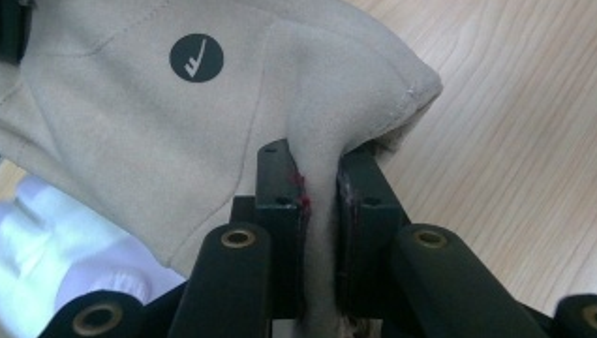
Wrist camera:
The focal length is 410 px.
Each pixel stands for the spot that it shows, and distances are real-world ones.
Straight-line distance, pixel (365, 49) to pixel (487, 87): 15.9 cm.
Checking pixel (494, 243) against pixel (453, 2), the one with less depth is pixel (494, 243).
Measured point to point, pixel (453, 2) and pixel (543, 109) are 9.5 cm apart.
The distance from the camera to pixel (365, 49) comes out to 11.8 cm.
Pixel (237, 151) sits 11.9 cm from the camera.
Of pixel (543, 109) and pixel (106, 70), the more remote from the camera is pixel (543, 109).
